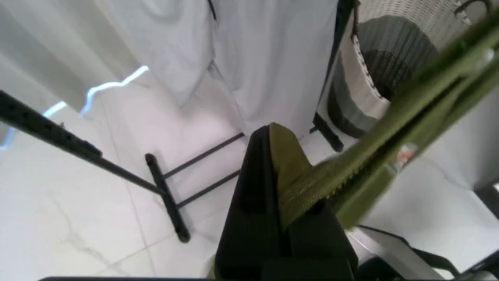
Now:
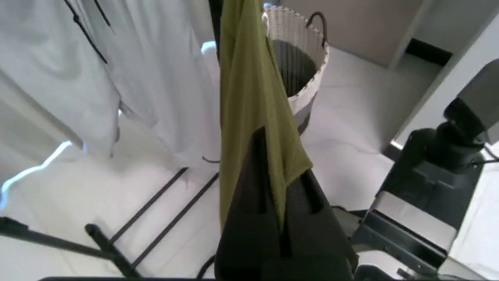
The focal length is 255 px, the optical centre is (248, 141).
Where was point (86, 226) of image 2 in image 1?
[146, 155]
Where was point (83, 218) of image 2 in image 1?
[145, 147]
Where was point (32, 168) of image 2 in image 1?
[113, 82]
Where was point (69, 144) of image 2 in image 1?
[148, 69]
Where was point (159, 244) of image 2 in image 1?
[204, 196]
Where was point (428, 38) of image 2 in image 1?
out of view
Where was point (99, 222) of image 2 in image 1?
[158, 155]
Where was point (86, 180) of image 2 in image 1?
[156, 111]
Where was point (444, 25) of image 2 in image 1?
out of view
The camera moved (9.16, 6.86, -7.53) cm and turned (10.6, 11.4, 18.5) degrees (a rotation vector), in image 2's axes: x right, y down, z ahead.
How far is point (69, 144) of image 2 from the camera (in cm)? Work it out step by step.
Match in image 1: (148, 69)
Lens distortion: small
Without the rotation = (148, 69) rotated by (-10.6, -11.4, -18.5) degrees = (75, 159)
Disparity in y = 159 - 144 = 15 px
Pixels from centre = 159 - 141 = 18 px
Depth = (focal length * move down - pixels from centre * move ahead) / disparity = (255 * 6.86 - 18 * (-7.53)) / 15 = (1749.3 - (-135.54)) / 15 = 1884.84 / 15 = 125.7 cm
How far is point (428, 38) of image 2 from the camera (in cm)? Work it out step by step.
Match in image 1: out of view, so can't triangulate
Estimated depth: about 135.4 cm
